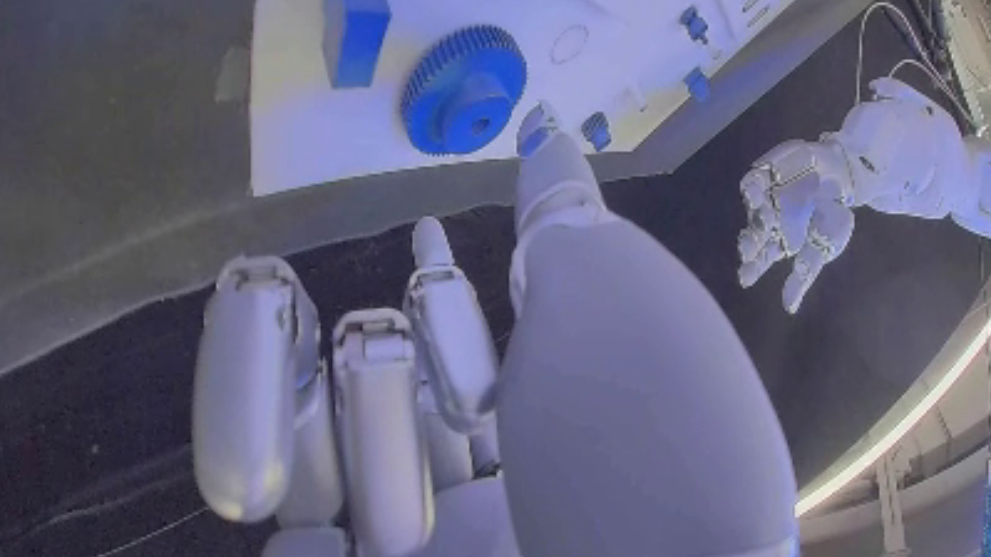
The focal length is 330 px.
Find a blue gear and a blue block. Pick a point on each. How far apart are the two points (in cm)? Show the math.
Blue gear: at (465, 90), depth ≈ 12.7 cm
Blue block: at (356, 8), depth ≈ 6.6 cm
Offset across the image ≈ 1.8 cm
Depth offset = 12.7 - 6.6 = 6.1 cm
Total distance = √(offset across the image² + depth offset²) = √(1.8² + 6.1²) = 6.4 cm
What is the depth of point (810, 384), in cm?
88.8
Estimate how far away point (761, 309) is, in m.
0.94
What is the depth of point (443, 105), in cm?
13.1
